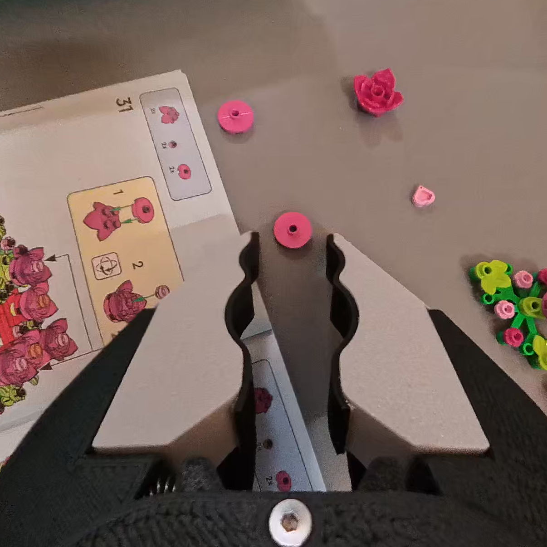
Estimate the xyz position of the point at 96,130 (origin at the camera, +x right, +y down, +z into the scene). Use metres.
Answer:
(-0.074, -0.061, 0.160)

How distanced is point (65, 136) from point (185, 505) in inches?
6.21

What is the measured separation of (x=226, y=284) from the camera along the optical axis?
10.5cm

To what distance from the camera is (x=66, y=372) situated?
137mm

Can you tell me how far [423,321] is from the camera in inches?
3.49

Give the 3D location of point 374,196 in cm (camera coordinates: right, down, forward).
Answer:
(4.7, -3.5, 16.2)

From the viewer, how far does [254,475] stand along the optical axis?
130 millimetres

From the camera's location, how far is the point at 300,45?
0.583 feet

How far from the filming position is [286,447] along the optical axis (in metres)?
0.13

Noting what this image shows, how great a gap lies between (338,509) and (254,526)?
1.2 cm

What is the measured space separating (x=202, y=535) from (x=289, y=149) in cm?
14.8

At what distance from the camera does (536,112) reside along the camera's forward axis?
0.17m

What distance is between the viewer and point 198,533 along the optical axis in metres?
0.05

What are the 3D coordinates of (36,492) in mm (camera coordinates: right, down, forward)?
(-37, 34, 60)

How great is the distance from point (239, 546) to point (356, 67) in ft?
0.63

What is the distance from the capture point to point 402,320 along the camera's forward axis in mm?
90
